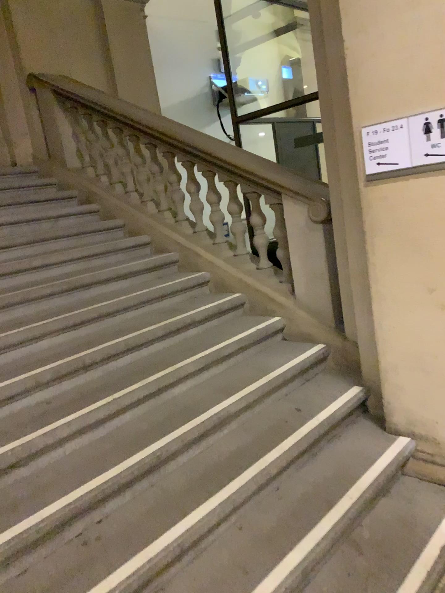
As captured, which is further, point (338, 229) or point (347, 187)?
point (338, 229)

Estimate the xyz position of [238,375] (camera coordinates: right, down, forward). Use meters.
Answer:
(0.10, 0.48, 2.78)

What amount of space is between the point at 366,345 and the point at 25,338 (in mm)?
1835

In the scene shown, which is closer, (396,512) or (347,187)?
(396,512)

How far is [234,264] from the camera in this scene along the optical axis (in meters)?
3.58

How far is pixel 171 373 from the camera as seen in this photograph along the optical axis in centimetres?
264

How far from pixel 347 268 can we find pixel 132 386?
4.09ft

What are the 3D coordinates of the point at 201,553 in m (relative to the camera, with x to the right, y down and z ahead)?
(-0.07, 0.99, 1.85)

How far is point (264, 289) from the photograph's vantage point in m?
3.37

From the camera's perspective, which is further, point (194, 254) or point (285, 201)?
point (194, 254)

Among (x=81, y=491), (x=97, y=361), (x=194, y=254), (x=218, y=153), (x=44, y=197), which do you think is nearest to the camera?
(x=81, y=491)

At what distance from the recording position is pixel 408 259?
2.23 meters

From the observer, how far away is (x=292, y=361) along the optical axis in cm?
286

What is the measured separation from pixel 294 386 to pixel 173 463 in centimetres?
93

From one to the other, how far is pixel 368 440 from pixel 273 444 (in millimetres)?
525

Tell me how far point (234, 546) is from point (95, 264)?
2.29 metres

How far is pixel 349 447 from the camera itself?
7.97ft

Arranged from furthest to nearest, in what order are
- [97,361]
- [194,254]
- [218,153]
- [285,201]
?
[194,254], [218,153], [285,201], [97,361]

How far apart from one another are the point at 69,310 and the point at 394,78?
2174 mm

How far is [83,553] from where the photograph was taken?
1729mm

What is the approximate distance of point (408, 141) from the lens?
210 cm

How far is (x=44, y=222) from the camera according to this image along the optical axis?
13.2 feet

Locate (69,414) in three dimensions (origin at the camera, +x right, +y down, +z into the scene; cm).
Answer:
(-69, 57, 223)
